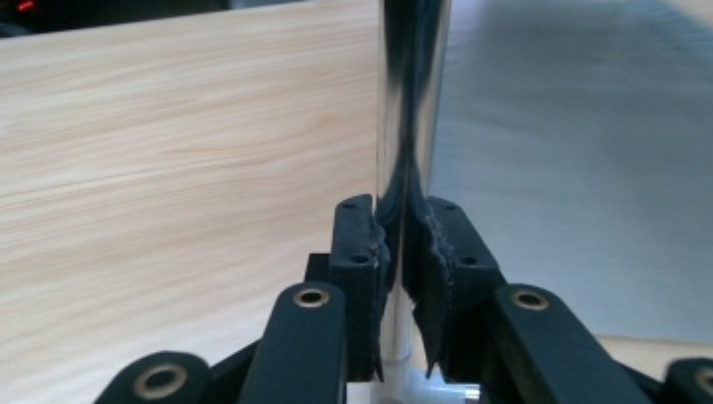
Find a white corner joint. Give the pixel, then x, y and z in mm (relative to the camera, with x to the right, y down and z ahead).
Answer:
(428,395), at (20, 53, 116)

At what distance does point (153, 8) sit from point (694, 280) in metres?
1.554

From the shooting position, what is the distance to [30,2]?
4.695 feet

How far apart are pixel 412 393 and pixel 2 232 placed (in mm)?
193

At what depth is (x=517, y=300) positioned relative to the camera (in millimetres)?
72

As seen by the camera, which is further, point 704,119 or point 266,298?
point 704,119

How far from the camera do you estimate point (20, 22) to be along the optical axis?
1428mm

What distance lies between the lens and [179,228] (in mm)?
193

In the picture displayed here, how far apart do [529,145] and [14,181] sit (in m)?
0.279

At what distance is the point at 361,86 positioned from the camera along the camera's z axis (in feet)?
1.014

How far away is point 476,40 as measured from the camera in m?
0.375

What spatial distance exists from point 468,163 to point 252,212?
0.384 feet

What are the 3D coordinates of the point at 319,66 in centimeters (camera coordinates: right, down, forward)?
(-2.9, -10.5, 33.6)

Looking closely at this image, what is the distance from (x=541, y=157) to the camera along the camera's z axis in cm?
23.9

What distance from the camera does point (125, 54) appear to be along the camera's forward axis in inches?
13.67

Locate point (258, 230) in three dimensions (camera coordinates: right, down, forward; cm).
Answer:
(-4.4, 1.3, 19.3)

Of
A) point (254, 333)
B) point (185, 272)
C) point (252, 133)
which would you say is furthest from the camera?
point (252, 133)

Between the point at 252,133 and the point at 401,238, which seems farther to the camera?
the point at 252,133

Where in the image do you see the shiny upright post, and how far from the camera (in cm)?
(412, 90), 7.4 cm
